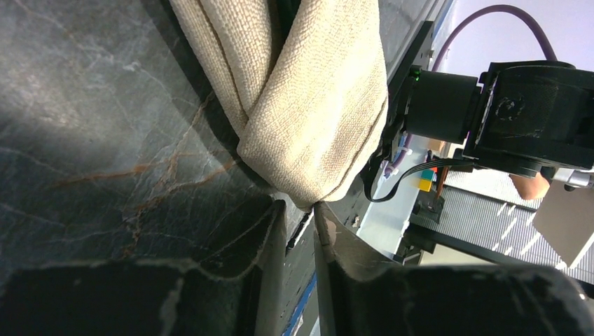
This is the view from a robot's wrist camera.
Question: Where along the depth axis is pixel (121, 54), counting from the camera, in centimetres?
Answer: It's roughly 6.8 centimetres from the lens.

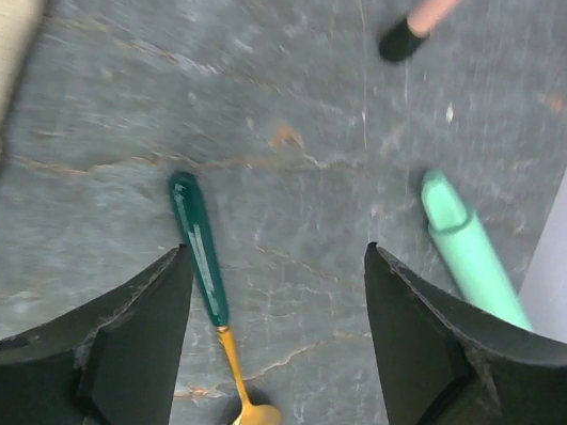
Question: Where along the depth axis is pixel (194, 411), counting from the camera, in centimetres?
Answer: It's roughly 25.8 centimetres from the lens.

